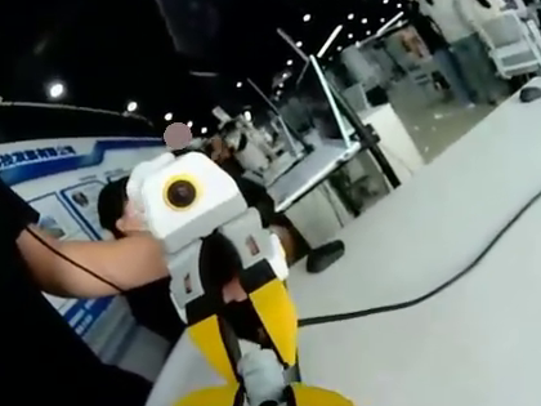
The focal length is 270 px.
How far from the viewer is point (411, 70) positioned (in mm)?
4007

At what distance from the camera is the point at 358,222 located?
2.134 feet

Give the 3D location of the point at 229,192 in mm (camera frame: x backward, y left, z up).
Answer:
(-206, 31, 8)

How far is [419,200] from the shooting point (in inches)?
21.23

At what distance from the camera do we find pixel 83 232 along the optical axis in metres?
1.55

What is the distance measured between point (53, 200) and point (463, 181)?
2.14 meters

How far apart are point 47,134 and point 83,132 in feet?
1.65

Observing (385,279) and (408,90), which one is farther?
(408,90)

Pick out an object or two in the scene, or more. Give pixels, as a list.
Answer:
- black cord (451, 281)
- white table (500, 370)
- pale cable gland (264, 375)

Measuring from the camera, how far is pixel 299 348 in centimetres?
39.7

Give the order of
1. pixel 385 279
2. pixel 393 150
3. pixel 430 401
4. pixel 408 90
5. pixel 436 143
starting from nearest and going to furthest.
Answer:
1. pixel 430 401
2. pixel 385 279
3. pixel 393 150
4. pixel 436 143
5. pixel 408 90

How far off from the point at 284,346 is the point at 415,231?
0.43 meters

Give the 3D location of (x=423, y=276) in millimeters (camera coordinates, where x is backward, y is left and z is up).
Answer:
(-355, -232, -100)

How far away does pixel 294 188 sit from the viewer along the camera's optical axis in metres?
0.72

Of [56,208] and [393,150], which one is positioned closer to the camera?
[56,208]

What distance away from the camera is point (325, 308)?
0.45m

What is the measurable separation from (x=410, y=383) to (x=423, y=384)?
0.055 ft

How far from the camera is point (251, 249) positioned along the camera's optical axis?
182mm
